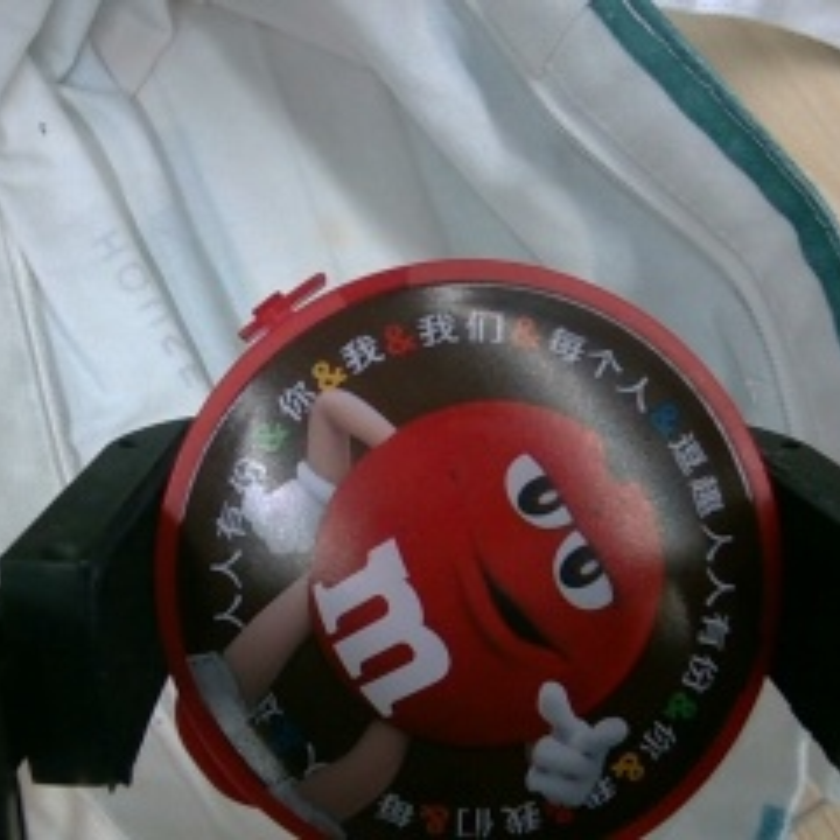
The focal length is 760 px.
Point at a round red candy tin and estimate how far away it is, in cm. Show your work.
Position in the image: (470, 533)
Edges: (162, 547), (775, 547)
Size in pixels = 775 − 162 = 613 px
Physical size ≈ 6.1 cm
Distance from the camera = focal length × physical size / size in pixels = 760 × 6.1 / 613 = 7.6 cm
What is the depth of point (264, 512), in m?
0.07
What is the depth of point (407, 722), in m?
0.07
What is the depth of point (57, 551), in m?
0.07
